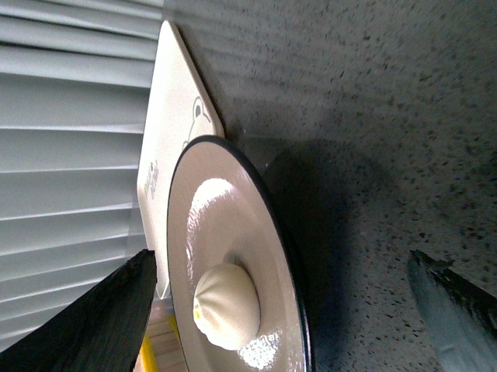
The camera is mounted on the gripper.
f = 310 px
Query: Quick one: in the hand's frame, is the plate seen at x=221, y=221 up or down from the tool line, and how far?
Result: Down 0.083 m
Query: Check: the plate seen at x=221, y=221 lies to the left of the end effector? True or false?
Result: True
